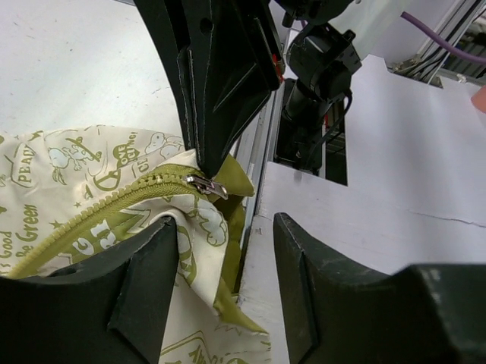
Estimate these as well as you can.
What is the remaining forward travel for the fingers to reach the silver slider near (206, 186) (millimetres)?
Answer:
about 19 millimetres
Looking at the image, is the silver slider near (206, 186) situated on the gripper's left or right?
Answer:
left
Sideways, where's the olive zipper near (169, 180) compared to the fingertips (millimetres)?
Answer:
28 millimetres left
